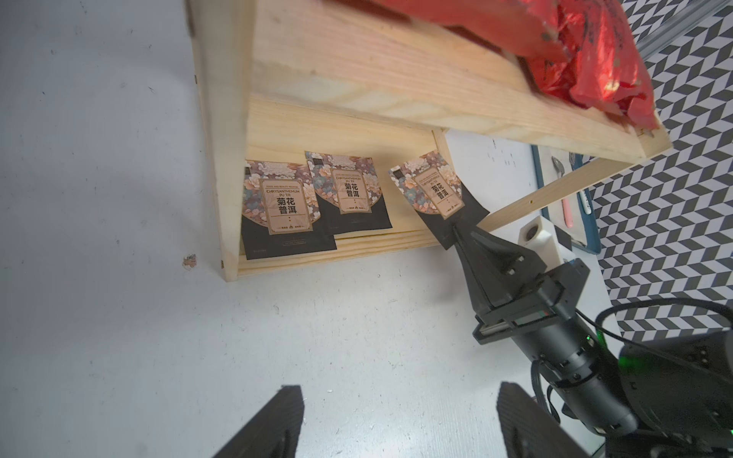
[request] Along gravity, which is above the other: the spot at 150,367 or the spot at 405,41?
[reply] The spot at 405,41.
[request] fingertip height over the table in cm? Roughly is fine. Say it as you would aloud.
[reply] Seventeen centimetres.
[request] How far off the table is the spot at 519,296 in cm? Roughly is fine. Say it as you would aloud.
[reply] Fourteen centimetres.
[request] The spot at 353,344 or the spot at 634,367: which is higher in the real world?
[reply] The spot at 634,367.
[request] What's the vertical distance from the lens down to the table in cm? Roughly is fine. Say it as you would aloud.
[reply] Twenty-six centimetres.
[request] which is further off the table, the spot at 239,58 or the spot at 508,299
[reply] The spot at 239,58.
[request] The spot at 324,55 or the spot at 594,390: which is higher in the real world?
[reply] The spot at 324,55.
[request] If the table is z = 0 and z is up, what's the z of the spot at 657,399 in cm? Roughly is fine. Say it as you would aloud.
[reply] Nineteen centimetres.
